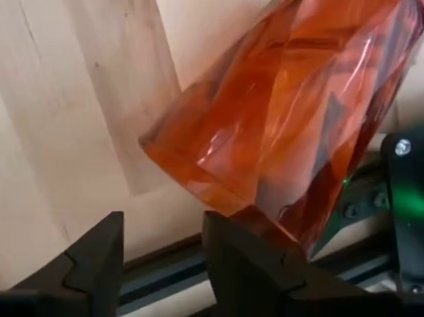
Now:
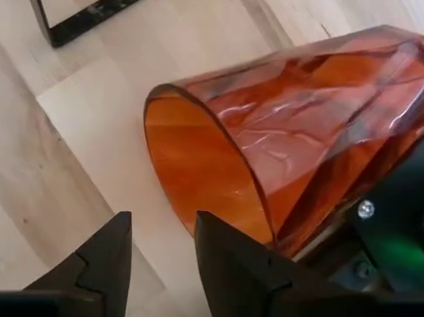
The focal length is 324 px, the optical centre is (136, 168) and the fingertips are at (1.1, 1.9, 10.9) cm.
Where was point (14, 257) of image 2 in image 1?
[76, 96]
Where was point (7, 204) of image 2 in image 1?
[85, 45]
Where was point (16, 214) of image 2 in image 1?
[90, 56]
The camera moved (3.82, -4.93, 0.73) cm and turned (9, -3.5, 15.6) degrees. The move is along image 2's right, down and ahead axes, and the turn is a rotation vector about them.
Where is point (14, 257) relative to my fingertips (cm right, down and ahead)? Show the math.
Match in image 1: (76, 96)
Lens distortion: small
Corrected for the turn = (76, 96) rotated by (-9, 3.5, -15.6) degrees = (87, 163)
Shift in y = 163 - 257 = -94 px
Pixels from centre = 163 - 168 = -5 px
Depth = (focal length * move down - pixels from centre * move ahead) / shift = (324 * (-4.93) - (-5) * 0.73) / (-94) = (-1597.32 - (-3.65)) / (-94) = -1593.67 / (-94) = 17.0 cm
Right of the camera = (x - centre x) * depth / focal length = (14 - 136) * 17.0 / 324 = -6.4 cm
Down from the camera = (y - centre y) * depth / focal length = (257 - 168) * 17.0 / 324 = 4.7 cm
From the fingertips = (right, down, depth) - fingertips = (-6.4, 4.7, 17.0) - (1.1, 1.9, 10.9) = (-7.5, 2.8, 6.1) cm
Between the fingers? no
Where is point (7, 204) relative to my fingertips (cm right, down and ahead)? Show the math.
Match in image 1: (85, 45)
Lens distortion: small
Corrected for the turn = (85, 45) rotated by (-9, 3.5, -15.6) degrees = (84, 115)
Shift in y = 115 - 204 = -89 px
Pixels from centre = 115 - 168 = -53 px
Depth = (focal length * move down - pixels from centre * move ahead) / shift = (324 * (-4.93) - (-53) * 0.73) / (-89) = (-1597.32 - (-38.69)) / (-89) = -1558.63 / (-89) = 17.5 cm
Right of the camera = (x - centre x) * depth / focal length = (7 - 136) * 17.5 / 324 = -7.0 cm
Down from the camera = (y - centre y) * depth / focal length = (204 - 168) * 17.5 / 324 = 1.9 cm
From the fingertips = (right, down, depth) - fingertips = (-7.0, 1.9, 17.5) - (1.1, 1.9, 10.9) = (-8.1, 0.0, 6.6) cm
Between the fingers? no
